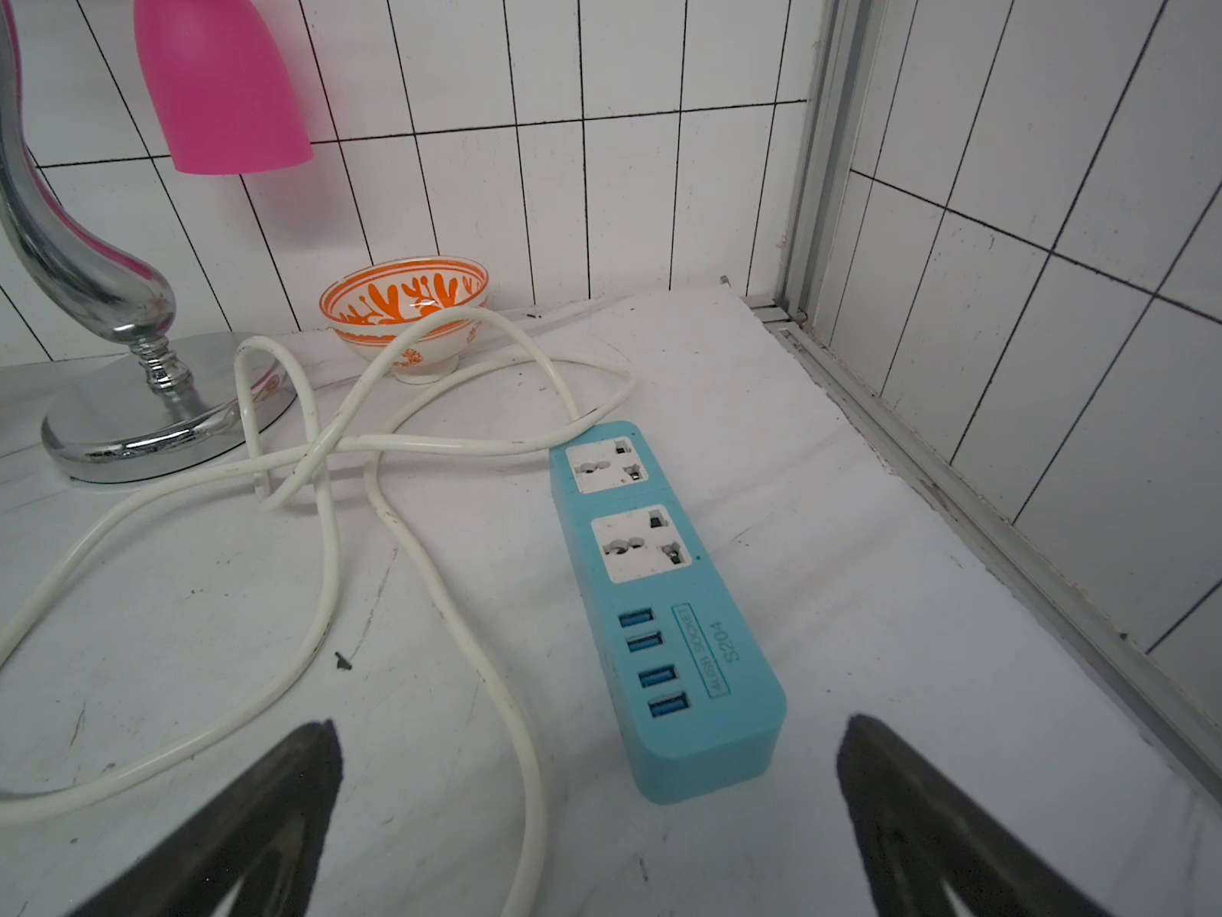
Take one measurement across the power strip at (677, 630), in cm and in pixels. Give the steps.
Real span ≈ 15.9 cm
Edge pixels: (616, 422), (724, 787)
Span in the image = √((724 - 616)² + (787 - 422)²) = 381 px
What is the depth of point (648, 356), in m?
0.38
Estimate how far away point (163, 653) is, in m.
0.22
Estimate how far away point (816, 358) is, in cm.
40.9
